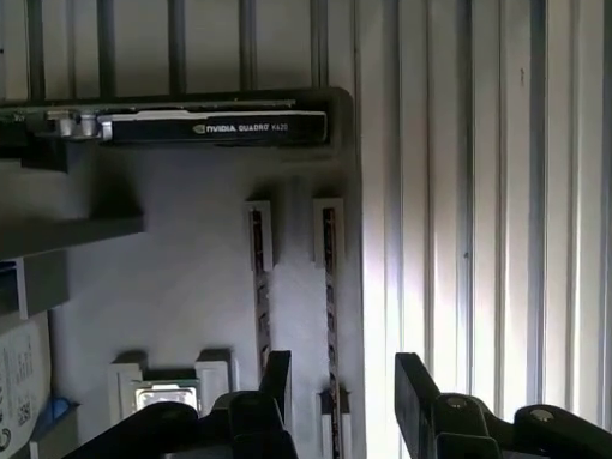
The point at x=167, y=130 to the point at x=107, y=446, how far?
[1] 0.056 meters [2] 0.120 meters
[2] 0.120 meters
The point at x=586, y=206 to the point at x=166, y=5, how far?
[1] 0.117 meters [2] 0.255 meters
[2] 0.255 meters
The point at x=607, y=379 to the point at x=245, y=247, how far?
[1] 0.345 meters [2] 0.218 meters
[2] 0.218 meters
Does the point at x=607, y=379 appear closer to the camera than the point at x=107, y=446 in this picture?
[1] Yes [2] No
[2] No
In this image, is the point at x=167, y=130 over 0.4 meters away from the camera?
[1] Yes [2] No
[2] No
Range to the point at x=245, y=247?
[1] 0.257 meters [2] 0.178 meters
[1] 0.257 meters
